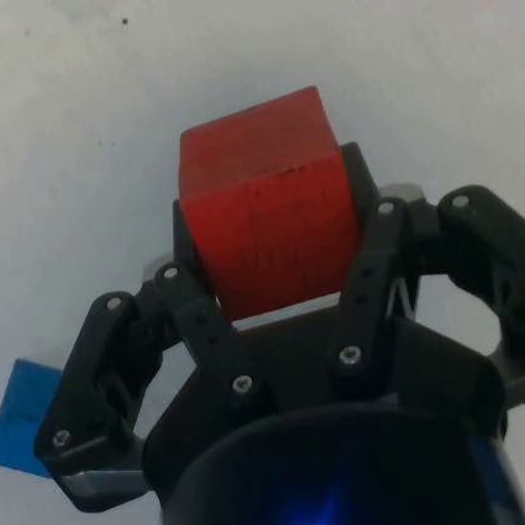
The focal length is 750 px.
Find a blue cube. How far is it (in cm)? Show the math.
Pixel: (24, 415)
Opposite edges: (15, 470), (42, 364)
Apparent size = √((42 − 15)² + (470 − 364)²) = 109 px
Real size ≈ 6.9 cm
Distance = focal length × real size ÷ apparent size = 750 × 6.9 ÷ 109 = 47.5 cm
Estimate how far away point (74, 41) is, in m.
0.364
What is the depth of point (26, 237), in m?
0.435
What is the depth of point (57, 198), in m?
0.418
